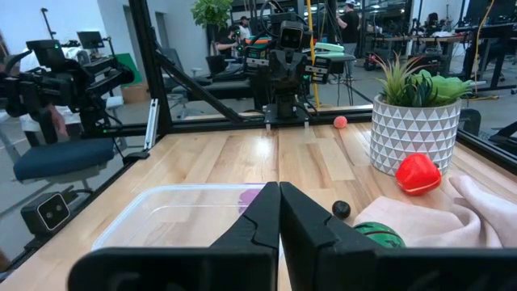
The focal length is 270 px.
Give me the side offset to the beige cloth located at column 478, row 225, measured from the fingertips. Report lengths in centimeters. Right by 23.0 cm
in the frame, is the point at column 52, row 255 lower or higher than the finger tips Lower
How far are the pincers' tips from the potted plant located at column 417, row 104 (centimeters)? Approximately 39.4 cm
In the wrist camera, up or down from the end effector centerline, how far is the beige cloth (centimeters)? Down by 12.2 cm
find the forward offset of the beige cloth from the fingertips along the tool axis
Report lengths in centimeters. Approximately 13.9 cm
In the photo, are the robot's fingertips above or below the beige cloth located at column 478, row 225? Above
